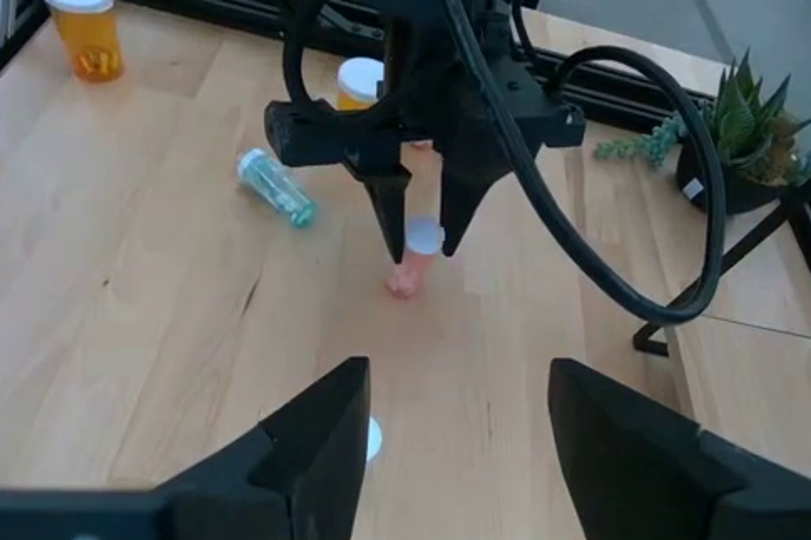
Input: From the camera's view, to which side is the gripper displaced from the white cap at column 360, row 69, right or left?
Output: Right.
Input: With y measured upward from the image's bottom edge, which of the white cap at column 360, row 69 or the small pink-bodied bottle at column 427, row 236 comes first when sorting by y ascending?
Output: The small pink-bodied bottle.
